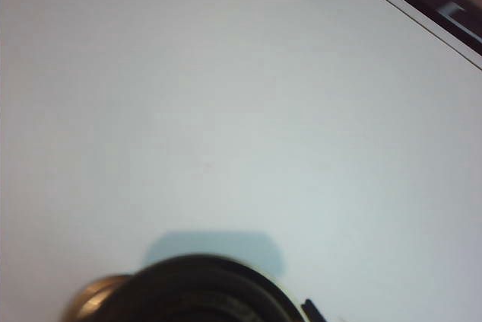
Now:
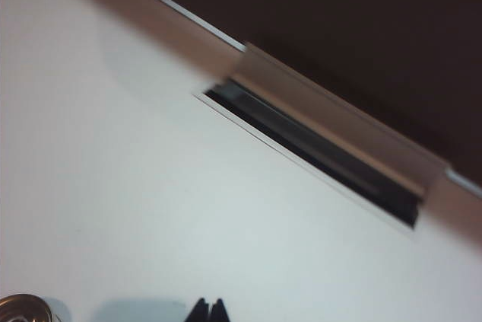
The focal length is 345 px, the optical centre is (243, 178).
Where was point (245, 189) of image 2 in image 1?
[465, 147]
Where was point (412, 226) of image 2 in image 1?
out of view
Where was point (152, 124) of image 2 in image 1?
[322, 27]
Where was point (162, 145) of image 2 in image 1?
[334, 59]
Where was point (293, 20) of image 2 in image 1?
out of view
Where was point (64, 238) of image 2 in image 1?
[183, 167]
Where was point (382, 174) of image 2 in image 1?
out of view
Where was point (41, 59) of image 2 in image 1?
out of view
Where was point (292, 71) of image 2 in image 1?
out of view
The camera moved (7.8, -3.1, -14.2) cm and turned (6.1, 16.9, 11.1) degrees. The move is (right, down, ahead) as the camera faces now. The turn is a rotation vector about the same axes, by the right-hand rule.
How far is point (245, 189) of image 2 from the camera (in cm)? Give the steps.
Same point in image 1: (465, 147)
Lens distortion: small
With the camera's turn undone = (465, 147) rotated by (-6.1, -16.9, -11.1) degrees = (335, 158)
Shift in x = 335 - 245 = 90 px
Pixels from centre = 335 - 243 = 92 px
Depth = (focal length × move right - pixels from centre × move ahead) / shift = (345 × 7.8 - 92 × (-14.2)) / 90 = (2691 - (-1306.4)) / 90 = 3997.4 / 90 = 44.4 cm
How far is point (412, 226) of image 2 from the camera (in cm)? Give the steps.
Same point in image 1: out of view, so can't triangulate
Depth ≈ 46.3 cm
